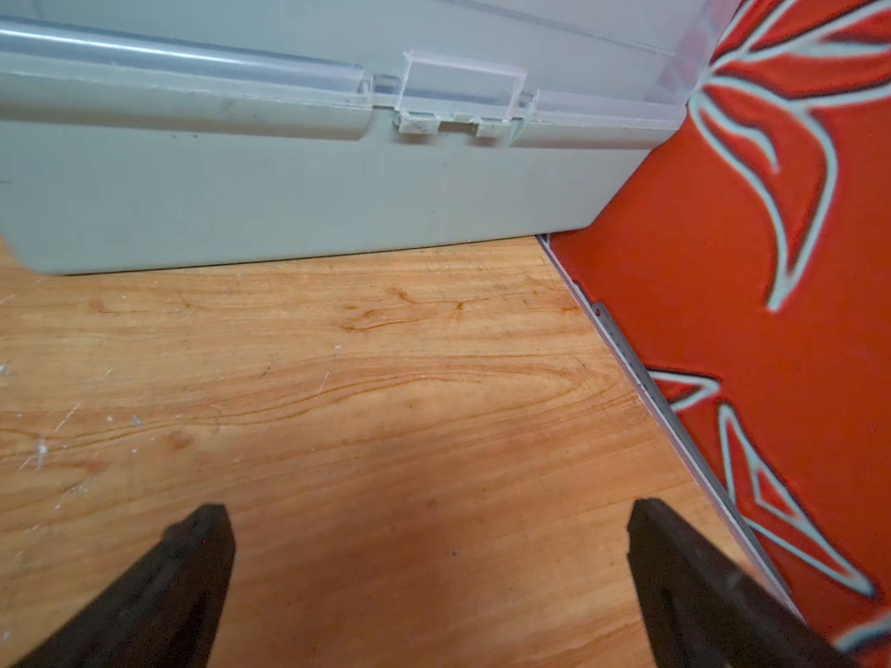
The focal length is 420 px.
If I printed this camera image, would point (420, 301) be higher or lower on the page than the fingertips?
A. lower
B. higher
B.

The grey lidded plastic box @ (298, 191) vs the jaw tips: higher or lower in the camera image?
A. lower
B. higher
B.

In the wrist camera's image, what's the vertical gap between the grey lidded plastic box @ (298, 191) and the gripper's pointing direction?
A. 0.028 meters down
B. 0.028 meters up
B.

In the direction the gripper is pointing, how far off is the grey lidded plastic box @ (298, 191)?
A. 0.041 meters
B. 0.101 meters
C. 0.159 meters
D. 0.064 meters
C.

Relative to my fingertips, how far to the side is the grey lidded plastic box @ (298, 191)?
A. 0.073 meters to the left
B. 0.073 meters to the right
A.

